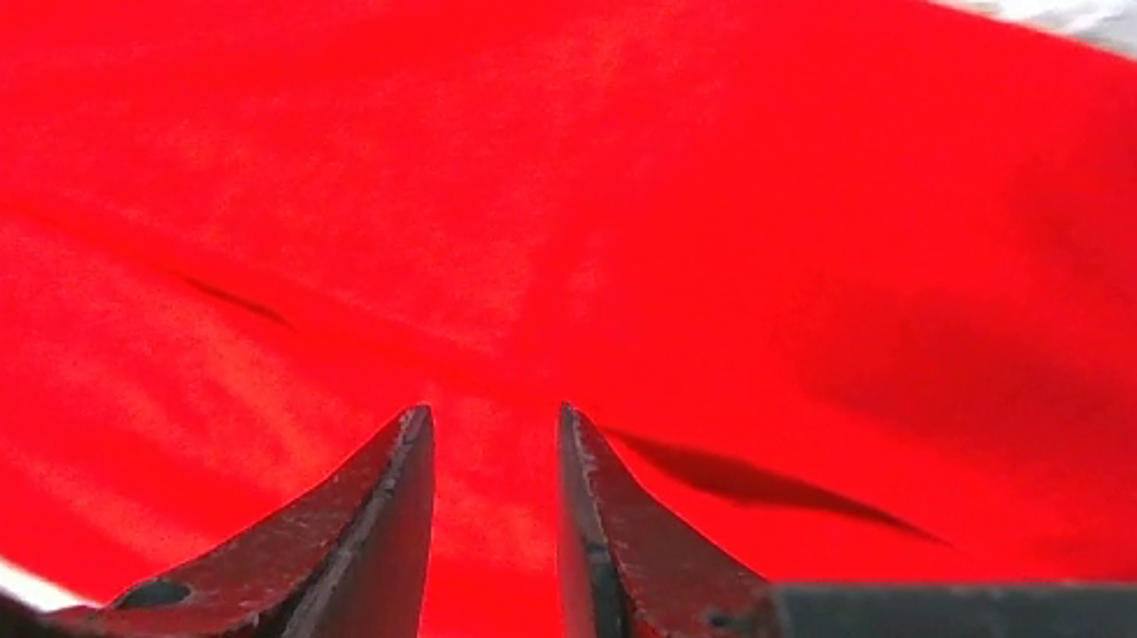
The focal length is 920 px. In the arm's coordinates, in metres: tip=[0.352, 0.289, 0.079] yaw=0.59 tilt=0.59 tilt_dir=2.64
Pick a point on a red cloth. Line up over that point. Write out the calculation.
Red cloth: pixel (196, 145)
Where the gripper would land: (586, 302)
Gap right in the image ≈ -0.095 m
Gap up in the image ≈ 0.031 m
Image right, in the arm's axes = (cos(yaw), sin(yaw)) = (cos(0.59), sin(0.59)) = (0.831, 0.556)
Image up, in the arm's axes = (-sin(yaw), cos(yaw)) = (-0.556, 0.831)
Move = gap right * image right + gap up * image up = -0.095 * (0.831, 0.556) + 0.031 * (-0.556, 0.831) = (-0.096, -0.027) m
New position = tip + move = (0.352, 0.289) + (-0.096, -0.027) = (0.256, 0.262) m
Distance to move = sqrt((-0.096)^2 + (-0.027)^2) = 0.100 m
Lined up before moving (within 0.02 m)? 0.100 >= 0.02, so no
